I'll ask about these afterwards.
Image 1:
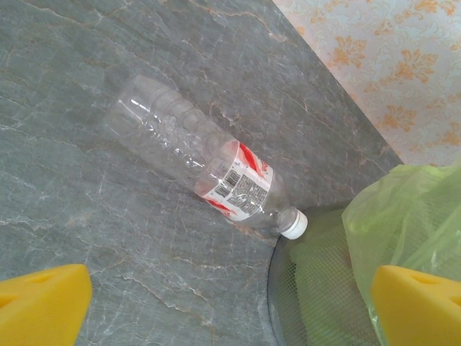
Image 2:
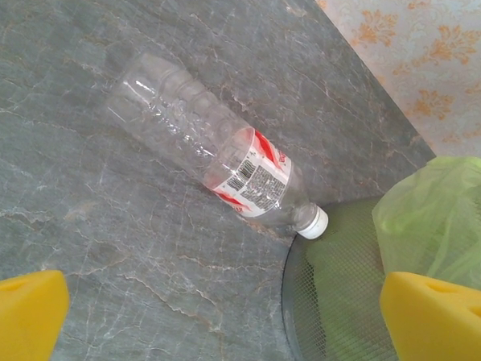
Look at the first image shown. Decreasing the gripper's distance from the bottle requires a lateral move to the left.
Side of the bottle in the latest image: left.
